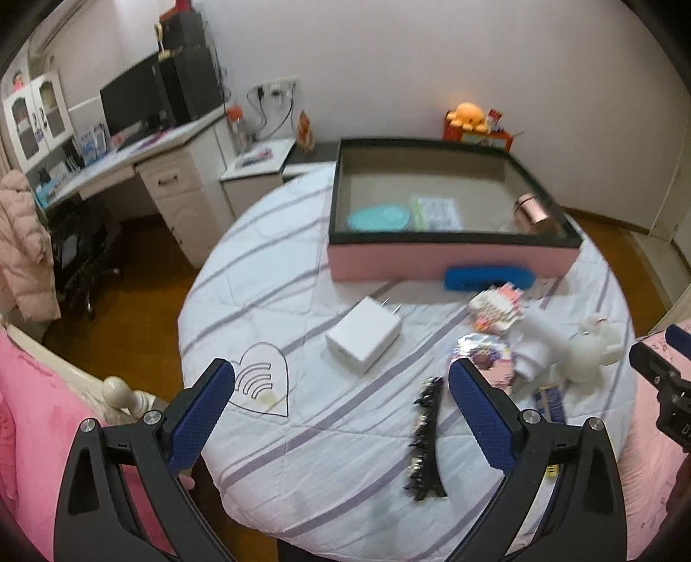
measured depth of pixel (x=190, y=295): 26.3 cm
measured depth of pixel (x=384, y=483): 13.9 cm
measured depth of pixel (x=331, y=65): 95.4 cm
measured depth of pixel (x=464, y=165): 36.8 cm
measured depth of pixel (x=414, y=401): 17.5 cm
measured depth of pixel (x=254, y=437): 16.5 cm
